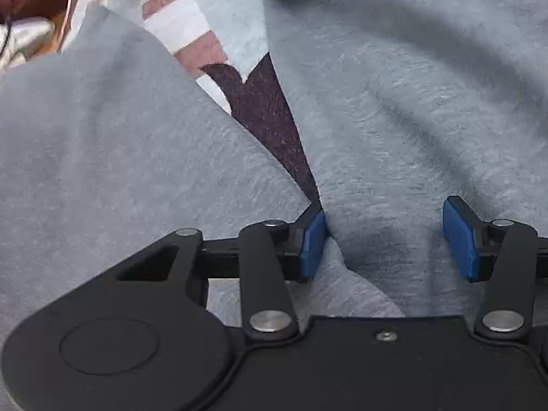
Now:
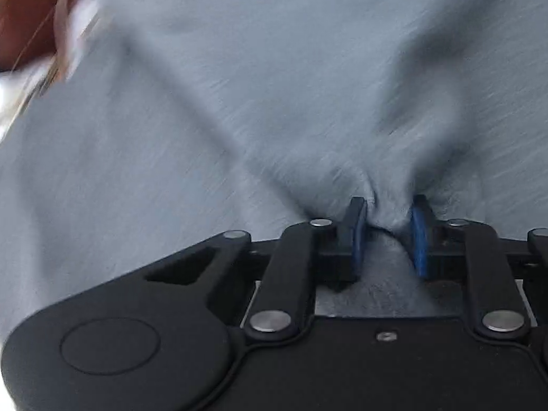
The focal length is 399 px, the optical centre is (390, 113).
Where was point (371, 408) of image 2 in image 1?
on the gripper
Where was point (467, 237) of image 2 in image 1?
on the gripper
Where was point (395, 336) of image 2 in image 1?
on the gripper
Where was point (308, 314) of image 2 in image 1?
on the gripper
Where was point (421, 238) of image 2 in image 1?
on the gripper
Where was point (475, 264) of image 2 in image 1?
on the gripper
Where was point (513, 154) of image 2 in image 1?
out of view
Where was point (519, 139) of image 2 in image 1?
out of view
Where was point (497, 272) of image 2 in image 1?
on the gripper
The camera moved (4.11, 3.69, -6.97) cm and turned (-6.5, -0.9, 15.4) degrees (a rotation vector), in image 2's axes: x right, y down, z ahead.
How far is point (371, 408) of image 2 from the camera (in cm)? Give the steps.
Match in image 1: it moves with the camera, so can't triangulate
Estimated depth ≈ 4.0 cm
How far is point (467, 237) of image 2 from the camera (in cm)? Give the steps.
Match in image 1: it moves with the camera, so can't triangulate
Estimated depth ≈ 9.0 cm
